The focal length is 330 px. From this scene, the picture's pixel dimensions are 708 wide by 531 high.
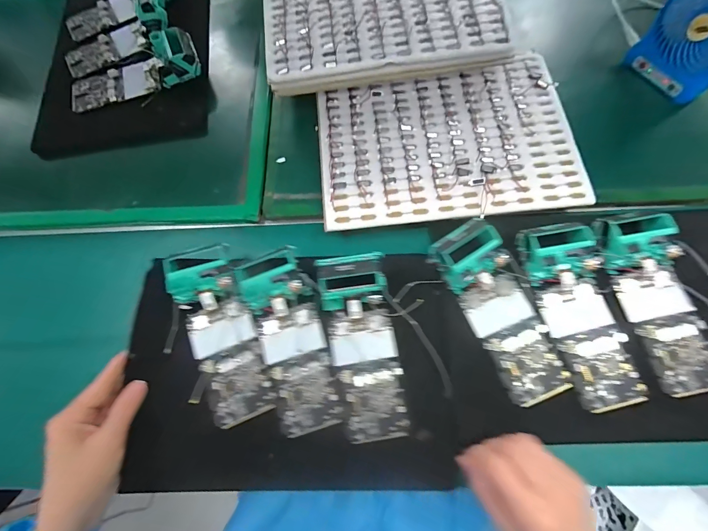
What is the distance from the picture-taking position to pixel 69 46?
502 millimetres

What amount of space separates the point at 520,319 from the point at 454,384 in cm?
10.2

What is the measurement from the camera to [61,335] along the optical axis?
2.547 ft

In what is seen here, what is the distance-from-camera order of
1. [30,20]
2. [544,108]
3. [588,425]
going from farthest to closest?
[30,20], [544,108], [588,425]

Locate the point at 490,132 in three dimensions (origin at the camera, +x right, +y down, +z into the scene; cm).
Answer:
(17.5, -17.0, 42.6)

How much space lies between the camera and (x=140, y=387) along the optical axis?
13.67 inches

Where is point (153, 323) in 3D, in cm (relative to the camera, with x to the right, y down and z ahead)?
(-22.1, 6.4, 36.8)

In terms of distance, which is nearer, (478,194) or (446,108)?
(478,194)

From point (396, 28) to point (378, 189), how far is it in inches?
8.34

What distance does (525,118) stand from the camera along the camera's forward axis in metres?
0.428

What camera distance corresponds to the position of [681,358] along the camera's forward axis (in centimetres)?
35.0

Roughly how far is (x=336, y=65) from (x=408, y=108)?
0.349 ft

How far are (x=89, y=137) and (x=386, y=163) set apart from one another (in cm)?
43.6

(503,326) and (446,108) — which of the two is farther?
(446,108)

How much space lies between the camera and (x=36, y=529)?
0.269 m

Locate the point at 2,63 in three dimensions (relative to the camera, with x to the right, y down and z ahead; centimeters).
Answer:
(-62.5, -35.8, 59.3)

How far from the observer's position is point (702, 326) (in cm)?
35.1

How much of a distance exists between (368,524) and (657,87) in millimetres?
659

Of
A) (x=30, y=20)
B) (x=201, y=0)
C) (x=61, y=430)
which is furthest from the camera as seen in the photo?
(x=30, y=20)

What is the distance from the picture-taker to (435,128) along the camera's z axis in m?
0.431

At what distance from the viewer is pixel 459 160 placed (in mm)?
414

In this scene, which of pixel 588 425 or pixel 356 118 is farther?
pixel 356 118

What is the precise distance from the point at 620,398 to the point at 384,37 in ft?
1.606
